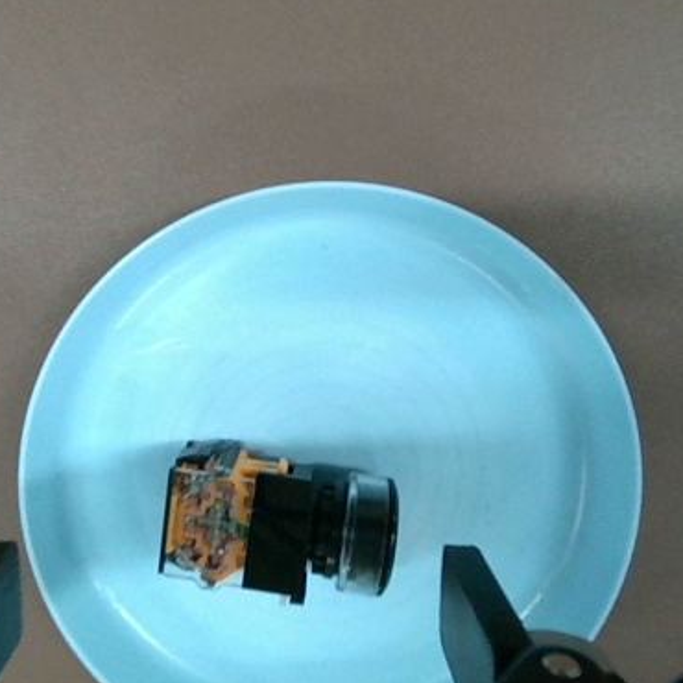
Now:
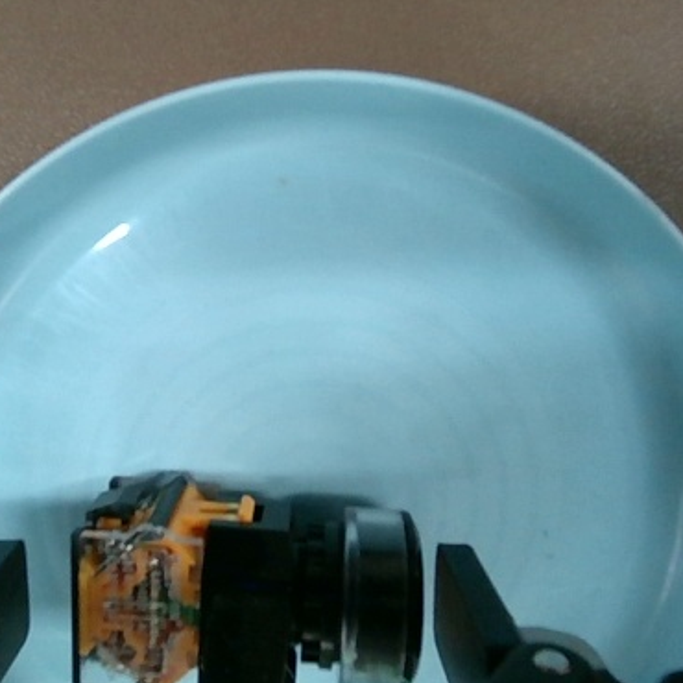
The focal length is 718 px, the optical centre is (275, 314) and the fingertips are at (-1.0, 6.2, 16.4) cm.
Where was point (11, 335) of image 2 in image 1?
[130, 337]
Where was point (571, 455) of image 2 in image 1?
[507, 443]
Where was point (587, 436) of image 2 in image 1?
[519, 431]
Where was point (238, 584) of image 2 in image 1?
[276, 512]
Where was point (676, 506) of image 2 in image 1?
[578, 483]
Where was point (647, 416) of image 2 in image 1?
[559, 420]
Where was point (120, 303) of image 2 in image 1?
[205, 321]
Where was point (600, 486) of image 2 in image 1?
[527, 466]
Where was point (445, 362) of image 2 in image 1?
[423, 376]
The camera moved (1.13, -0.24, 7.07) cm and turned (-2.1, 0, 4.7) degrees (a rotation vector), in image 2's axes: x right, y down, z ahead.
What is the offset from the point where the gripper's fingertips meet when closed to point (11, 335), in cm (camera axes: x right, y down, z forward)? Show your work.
In image 1: (130, 337)
Lens distortion: small
Corrected for the turn = (130, 337) rotated by (2.1, 0, -4.7) degrees = (131, 322)
Disparity in x = 131 - 11 = 120 px
Pixels from centre = 131 - 275 = -144 px
Depth = (focal length * move right - pixels from centre * move ahead) / disparity = (718 * 1.13 - (-144) * 7.07) / 120 = (811.34 - (-1018.08)) / 120 = 1829.42 / 120 = 15.2 cm
Right of the camera = (x - centre x) * depth / focal length = (11 - 275) * 15.2 / 718 = -5.6 cm
Down from the camera = (y - centre y) * depth / focal length = (335 - 314) * 15.2 / 718 = 0.4 cm
Offset = (right, down, depth) - fingertips = (-5.6, 0.4, 15.2) - (-1.0, 6.2, 16.4) = (-4.6, -5.8, -1.2) cm
Would the fingertips close on that exact spot? no
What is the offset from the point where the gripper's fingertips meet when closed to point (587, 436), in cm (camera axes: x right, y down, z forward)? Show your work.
In image 1: (519, 431)
Lens distortion: small
Corrected for the turn = (519, 431) rotated by (2.1, 0, -4.7) degrees = (525, 384)
Disparity in x = 525 - 587 = -62 px
Pixels from centre = 525 - 275 = 250 px
Depth = (focal length * move right - pixels from centre * move ahead) / disparity = (718 * 1.13 - 250 * 7.07) / (-62) = (811.34 - 1767.5) / (-62) = -956.16 / (-62) = 15.4 cm
Right of the camera = (x - centre x) * depth / focal length = (587 - 275) * 15.4 / 718 = 6.7 cm
Down from the camera = (y - centre y) * depth / focal length = (436 - 314) * 15.4 / 718 = 2.6 cm
Offset = (right, down, depth) - fingertips = (6.7, 2.6, 15.4) - (-1.0, 6.2, 16.4) = (7.7, -3.6, -1.0) cm
Would the fingertips close on that exact spot? no
